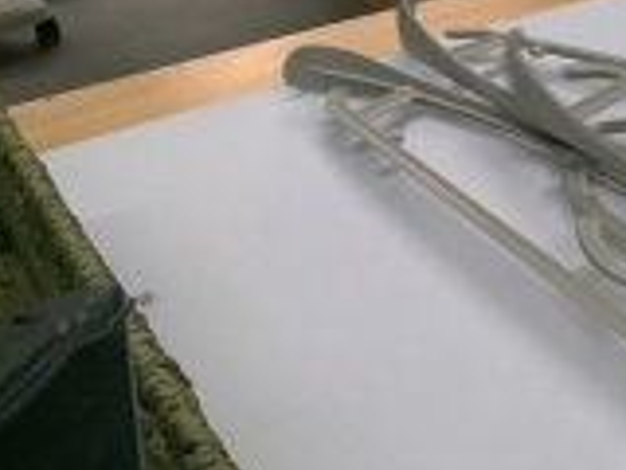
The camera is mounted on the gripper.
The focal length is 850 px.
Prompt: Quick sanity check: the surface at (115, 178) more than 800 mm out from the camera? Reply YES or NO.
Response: NO

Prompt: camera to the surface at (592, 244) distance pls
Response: about 360 mm

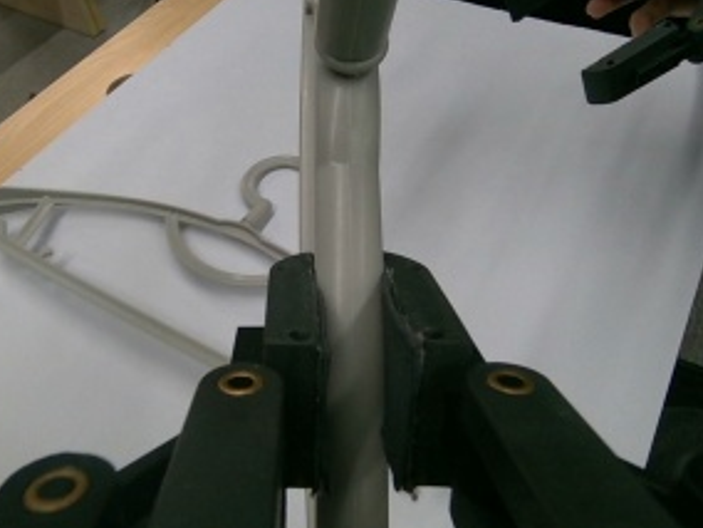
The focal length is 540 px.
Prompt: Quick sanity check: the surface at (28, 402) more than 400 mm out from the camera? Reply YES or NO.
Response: NO

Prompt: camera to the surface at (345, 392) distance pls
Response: about 92 mm

